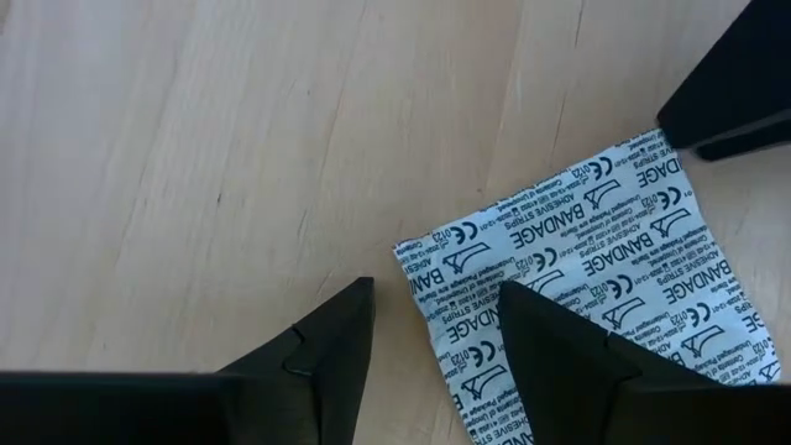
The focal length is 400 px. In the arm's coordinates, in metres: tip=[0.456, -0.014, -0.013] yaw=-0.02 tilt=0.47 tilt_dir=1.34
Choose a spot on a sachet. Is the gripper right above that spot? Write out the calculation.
Sachet: at (580, 275)
Spot straight below the gripper: (436, 296)
Error right in the image ~ 0.034 m
Error up in the image ~ 0.005 m
Image right, in the arm's axes = (cos(yaw), sin(yaw)) = (cos(-0.02), sin(-0.02)) = (1.000, -0.020)
Image up, in the arm's axes = (-sin(yaw), cos(yaw)) = (0.020, 1.000)
Move = error right * image right + error up * image up = 0.034 * (1.000, -0.020) + 0.005 * (0.020, 1.000) = (0.034, 0.004) m
Goal = tip + move = (0.456, -0.014) + (0.034, 0.004) = (0.490, -0.010) m
Distance to move = sqrt(0.034**2 + 0.004**2) = 0.034 m
Lined up (within 0.02 m)? 0.034 >= 0.02, so no
